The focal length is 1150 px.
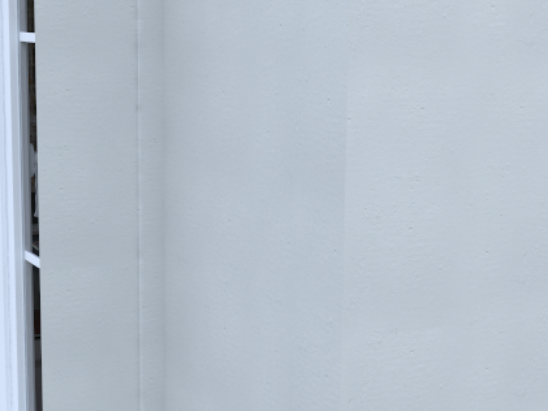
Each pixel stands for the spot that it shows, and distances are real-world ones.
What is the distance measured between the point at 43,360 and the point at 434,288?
2.83ft

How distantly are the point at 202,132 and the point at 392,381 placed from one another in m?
0.64

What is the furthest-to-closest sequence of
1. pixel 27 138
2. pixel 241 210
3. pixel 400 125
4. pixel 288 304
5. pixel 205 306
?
pixel 27 138 > pixel 205 306 > pixel 241 210 > pixel 288 304 > pixel 400 125

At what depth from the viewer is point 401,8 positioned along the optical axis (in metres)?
1.77

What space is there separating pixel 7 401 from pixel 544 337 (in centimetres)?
160

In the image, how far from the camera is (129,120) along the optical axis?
2335 millimetres

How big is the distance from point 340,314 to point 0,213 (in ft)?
4.71

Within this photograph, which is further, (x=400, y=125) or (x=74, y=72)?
(x=74, y=72)

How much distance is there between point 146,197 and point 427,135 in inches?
29.5

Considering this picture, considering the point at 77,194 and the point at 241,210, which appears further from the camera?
the point at 77,194

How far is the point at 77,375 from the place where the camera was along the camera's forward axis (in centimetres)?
236

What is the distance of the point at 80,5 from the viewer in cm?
225

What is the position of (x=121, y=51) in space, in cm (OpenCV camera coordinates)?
(-30, -31, 231)

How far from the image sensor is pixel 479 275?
1.93 m

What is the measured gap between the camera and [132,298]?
2395mm

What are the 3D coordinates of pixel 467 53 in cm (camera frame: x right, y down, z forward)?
(31, -24, 185)

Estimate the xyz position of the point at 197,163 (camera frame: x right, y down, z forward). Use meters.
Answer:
(-0.15, -0.08, 2.24)

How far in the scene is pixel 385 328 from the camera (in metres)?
1.85

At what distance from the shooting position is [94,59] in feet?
7.49

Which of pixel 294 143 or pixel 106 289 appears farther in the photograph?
pixel 106 289

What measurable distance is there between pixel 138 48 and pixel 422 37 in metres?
0.73

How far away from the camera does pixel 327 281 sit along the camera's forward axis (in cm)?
184

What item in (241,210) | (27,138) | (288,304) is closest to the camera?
(288,304)
